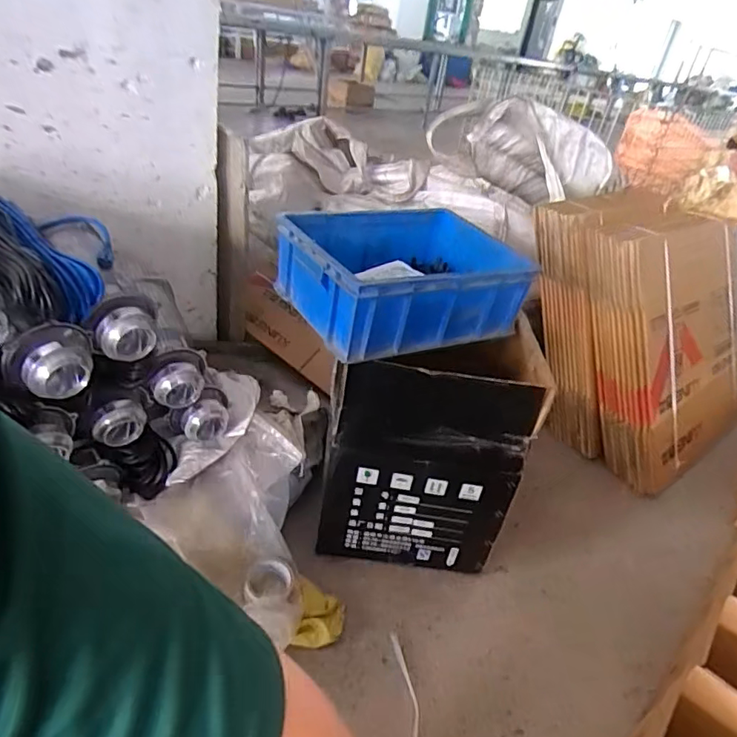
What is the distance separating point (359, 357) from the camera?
0.842m

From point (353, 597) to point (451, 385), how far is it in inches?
18.46

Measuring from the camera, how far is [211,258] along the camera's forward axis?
4.437 feet

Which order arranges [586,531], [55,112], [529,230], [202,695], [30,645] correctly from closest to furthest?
[30,645] → [202,695] → [55,112] → [586,531] → [529,230]

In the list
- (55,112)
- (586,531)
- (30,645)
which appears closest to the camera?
(30,645)

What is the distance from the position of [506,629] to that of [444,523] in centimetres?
23.6

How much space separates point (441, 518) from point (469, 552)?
4.27 inches

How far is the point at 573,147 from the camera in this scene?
166.9 cm

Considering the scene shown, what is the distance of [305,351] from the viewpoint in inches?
57.50

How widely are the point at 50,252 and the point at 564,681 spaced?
1.125 metres

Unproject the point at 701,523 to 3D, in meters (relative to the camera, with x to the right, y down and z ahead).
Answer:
(0.826, 0.384, 1.338)

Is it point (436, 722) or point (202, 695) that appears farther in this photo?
point (436, 722)

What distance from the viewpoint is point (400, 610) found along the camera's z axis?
1.023 m

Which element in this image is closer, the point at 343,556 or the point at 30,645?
the point at 30,645

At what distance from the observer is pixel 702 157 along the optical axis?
2154mm

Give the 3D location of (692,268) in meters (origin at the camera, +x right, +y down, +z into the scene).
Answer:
(0.917, -0.282, 1.523)

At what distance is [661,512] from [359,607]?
0.824 m

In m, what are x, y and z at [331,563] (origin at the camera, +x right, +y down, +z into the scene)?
(-0.074, 0.394, 1.085)

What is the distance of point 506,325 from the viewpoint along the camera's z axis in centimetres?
100.2

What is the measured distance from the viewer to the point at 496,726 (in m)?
0.877

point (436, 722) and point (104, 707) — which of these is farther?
point (436, 722)

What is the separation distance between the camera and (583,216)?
4.409 feet

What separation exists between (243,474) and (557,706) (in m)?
0.691
